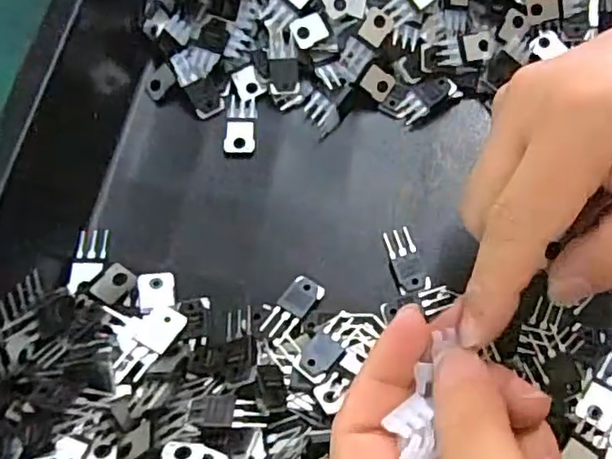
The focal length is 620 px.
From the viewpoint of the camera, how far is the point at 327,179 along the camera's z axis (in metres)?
0.336

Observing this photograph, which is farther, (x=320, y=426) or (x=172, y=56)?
(x=172, y=56)

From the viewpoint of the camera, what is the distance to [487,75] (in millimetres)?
333

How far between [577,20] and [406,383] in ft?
0.757

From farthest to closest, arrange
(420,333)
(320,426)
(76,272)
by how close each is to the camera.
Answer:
(76,272) > (320,426) > (420,333)

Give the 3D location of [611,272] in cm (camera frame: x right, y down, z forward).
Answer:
(10.2, 1.5, 19.8)

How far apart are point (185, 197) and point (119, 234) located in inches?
1.43

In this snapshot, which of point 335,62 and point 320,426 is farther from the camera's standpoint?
point 335,62

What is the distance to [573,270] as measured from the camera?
7.97 inches

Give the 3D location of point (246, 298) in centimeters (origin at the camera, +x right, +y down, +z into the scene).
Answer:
(-2.8, 3.3, 31.8)

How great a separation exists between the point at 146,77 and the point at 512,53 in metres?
0.204

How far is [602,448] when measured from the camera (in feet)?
0.853

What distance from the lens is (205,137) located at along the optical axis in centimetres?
34.8

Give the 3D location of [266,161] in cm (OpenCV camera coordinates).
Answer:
(-2.0, -3.7, 34.2)

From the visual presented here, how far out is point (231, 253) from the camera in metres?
0.327

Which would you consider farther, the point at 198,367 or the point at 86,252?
the point at 86,252

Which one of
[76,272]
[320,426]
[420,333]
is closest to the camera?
[420,333]

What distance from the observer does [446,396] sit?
0.653ft

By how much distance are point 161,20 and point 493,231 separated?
245 millimetres

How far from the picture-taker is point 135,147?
13.75 inches

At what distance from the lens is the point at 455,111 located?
1.119 ft

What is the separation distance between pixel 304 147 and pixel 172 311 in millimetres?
108

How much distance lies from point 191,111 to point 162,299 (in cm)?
10.5
